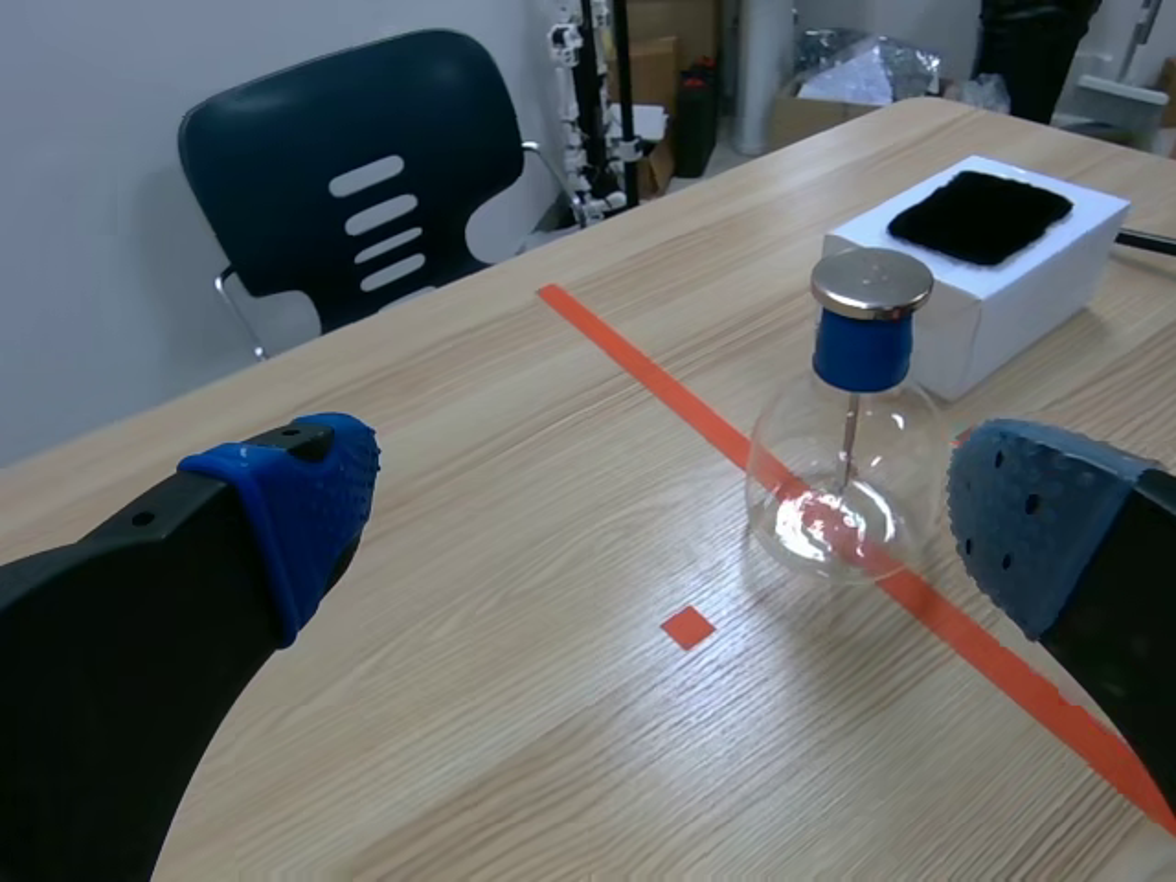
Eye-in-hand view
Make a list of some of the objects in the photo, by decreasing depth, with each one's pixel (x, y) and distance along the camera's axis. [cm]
- cardboard box: [656, 169], 225.0 cm
- cardboard box: [656, 65], 220.8 cm
- cardboard box: [794, 120], 218.9 cm
- clear plastic bag: [848, 65], 216.4 cm
- clear plastic bag: [987, 90], 213.3 cm
- dark blue chair: [351, 180], 96.4 cm
- white box: [974, 320], 40.5 cm
- clear glass bottle: [848, 462], 31.6 cm

